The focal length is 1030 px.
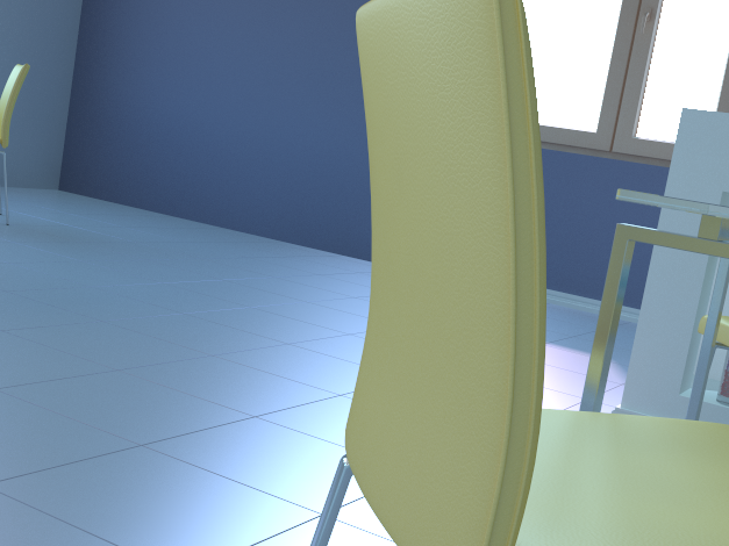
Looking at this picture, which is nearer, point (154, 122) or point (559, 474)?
point (559, 474)

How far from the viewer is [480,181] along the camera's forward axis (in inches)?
23.0

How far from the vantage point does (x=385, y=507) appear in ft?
2.33

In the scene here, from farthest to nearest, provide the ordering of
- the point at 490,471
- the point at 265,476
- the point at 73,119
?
the point at 73,119 → the point at 265,476 → the point at 490,471

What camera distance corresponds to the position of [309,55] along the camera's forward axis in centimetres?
554

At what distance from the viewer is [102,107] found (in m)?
6.27

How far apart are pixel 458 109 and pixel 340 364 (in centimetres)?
223

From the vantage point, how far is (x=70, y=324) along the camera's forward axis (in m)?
2.71

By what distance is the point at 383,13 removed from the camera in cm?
69

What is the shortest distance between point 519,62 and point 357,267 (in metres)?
4.49

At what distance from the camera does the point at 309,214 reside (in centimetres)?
557

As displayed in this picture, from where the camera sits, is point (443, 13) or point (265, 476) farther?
point (265, 476)

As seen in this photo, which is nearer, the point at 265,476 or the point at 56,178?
the point at 265,476

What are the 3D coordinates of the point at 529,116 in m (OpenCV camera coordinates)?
(0.09, -0.08, 0.56)

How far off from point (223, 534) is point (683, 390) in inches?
55.8

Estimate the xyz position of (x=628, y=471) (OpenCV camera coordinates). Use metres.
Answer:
(0.21, 0.16, 0.82)

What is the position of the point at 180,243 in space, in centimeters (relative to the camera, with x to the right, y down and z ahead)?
(-86, -14, 483)

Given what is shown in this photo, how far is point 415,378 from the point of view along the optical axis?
0.69 metres

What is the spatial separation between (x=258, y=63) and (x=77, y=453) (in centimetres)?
424

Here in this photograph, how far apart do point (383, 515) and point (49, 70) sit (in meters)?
6.00

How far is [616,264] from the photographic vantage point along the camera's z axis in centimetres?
111

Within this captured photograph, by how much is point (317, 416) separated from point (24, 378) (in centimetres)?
62

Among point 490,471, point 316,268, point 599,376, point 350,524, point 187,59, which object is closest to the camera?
point 490,471
